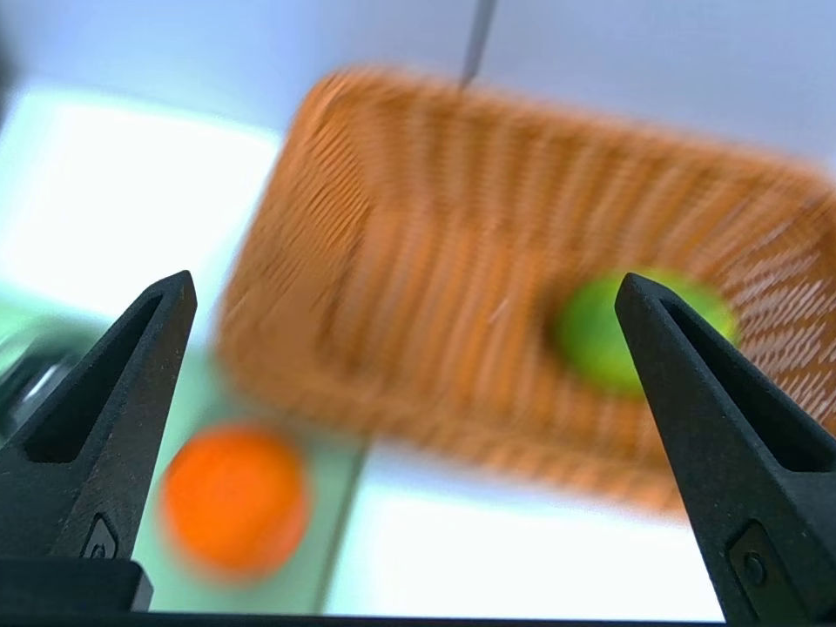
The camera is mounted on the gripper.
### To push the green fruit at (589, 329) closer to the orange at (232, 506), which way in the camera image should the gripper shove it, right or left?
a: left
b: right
a

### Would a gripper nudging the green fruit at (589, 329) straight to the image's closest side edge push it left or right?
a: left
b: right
b

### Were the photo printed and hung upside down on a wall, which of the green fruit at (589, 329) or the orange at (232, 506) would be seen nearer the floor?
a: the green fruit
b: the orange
a

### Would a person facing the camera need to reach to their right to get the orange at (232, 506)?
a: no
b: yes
b

